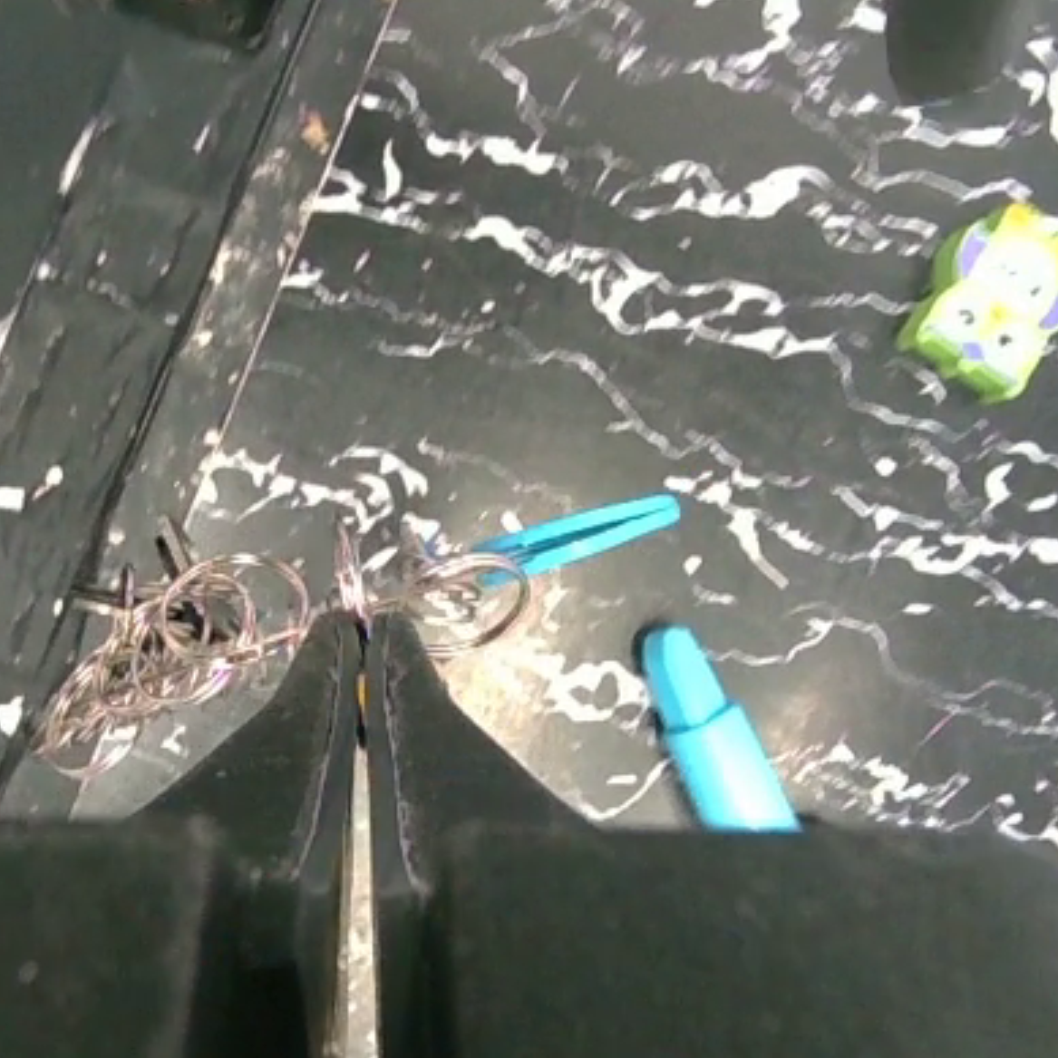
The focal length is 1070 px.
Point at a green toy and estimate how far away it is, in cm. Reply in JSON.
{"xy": [1002, 297], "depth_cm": 42.2}
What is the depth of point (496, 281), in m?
0.434
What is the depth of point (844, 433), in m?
0.436
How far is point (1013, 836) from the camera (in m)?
0.431
